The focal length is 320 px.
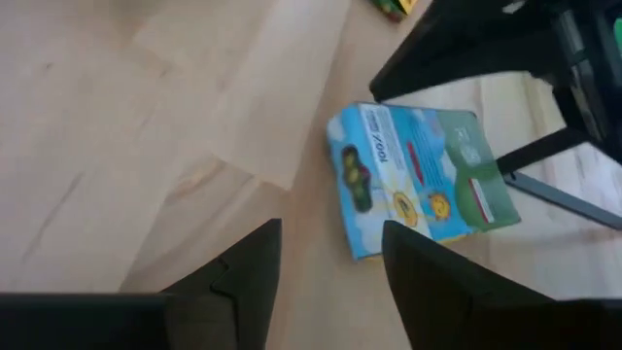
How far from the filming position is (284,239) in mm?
137

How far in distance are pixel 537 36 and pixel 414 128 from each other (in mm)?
62

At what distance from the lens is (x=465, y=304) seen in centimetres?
6.0

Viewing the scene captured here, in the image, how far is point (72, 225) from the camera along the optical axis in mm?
104

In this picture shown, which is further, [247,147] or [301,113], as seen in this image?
[301,113]

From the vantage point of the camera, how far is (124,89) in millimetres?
129

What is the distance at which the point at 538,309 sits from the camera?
4.4 centimetres

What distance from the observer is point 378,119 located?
6.07 inches

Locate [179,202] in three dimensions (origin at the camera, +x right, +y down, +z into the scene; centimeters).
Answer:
(-5.0, 1.0, 12.2)

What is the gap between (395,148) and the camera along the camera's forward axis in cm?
15.2

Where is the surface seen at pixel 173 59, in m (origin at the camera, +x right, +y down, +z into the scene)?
(-0.062, -0.054, 0.145)

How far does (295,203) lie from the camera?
14.6cm

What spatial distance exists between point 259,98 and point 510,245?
0.190 meters

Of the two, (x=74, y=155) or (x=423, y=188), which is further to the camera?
(x=423, y=188)

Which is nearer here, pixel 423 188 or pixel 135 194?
pixel 135 194

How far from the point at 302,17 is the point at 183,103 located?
0.104 meters

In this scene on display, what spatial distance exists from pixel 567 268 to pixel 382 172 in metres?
0.198

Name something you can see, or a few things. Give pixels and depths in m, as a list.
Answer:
- packet (418, 180): 0.151 m
